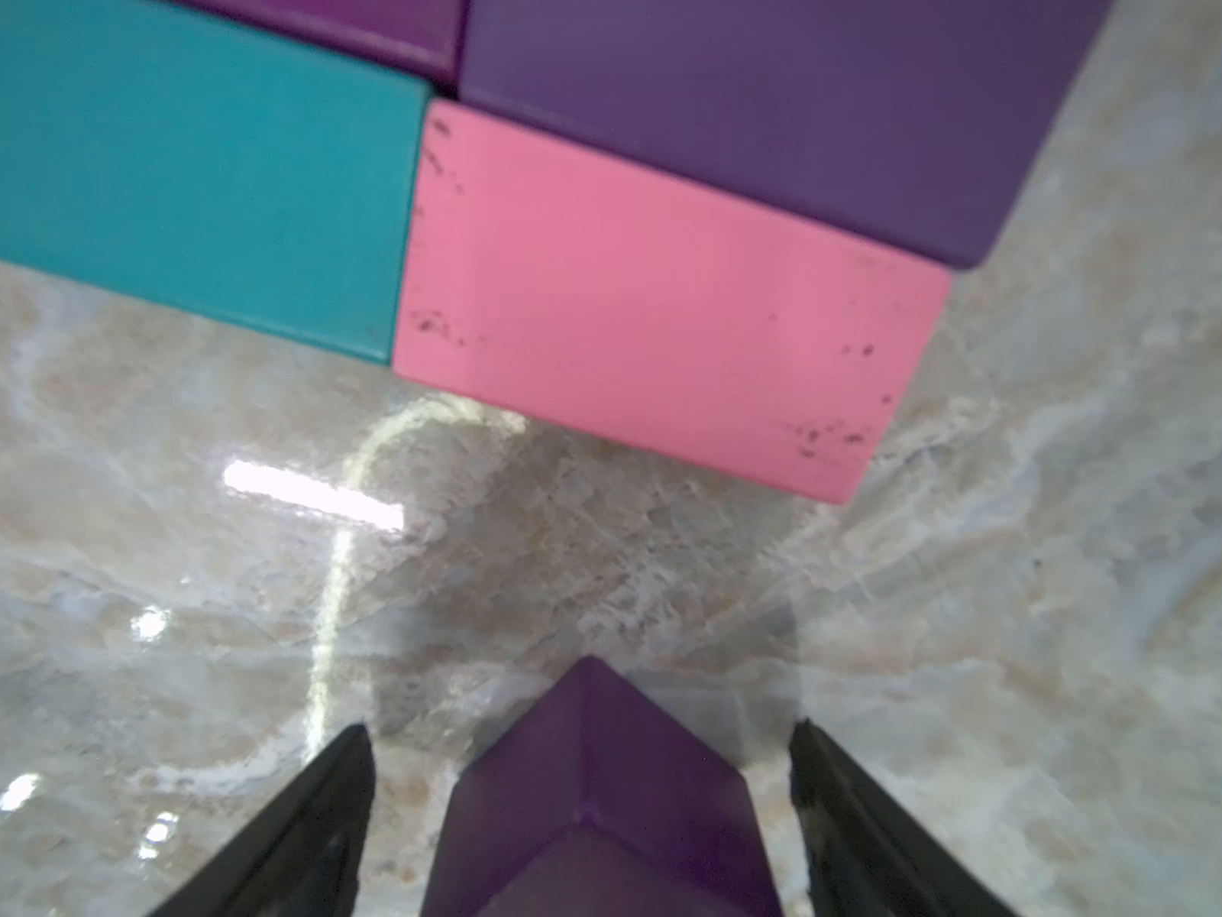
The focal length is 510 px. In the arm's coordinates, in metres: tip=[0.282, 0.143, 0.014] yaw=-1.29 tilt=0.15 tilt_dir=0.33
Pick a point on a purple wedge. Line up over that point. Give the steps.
Purple wedge: at (596, 801)
Going straight down, the gripper lands at: (592, 751)
Error right in the picture ≈ 0.000 m
Error up in the picture ≈ 0.016 m (as if seen from straight overhead; perspective puts the point's pixel below the landing spot)
Picture right, in the arm's axes = (cos(yaw), sin(yaw)) = (cos(-1.29), sin(-1.29)) = (0.277, -0.961)
Picture up, in the arm's axes = (-sin(yaw), cos(yaw)) = (0.961, 0.277)
Move = error right × picture right + error up × picture up = 0.000 × (0.277, -0.961) + 0.016 × (0.961, 0.277) = (0.015, 0.004) m
Goal = tip + move = (0.282, 0.143) + (0.015, 0.004) = (0.297, 0.147) m
Length of the move = √(0.015² + 0.004²) = 0.016 m
Lined up before moving (within 0.02 m)? 0.016 < 0.02, so yes
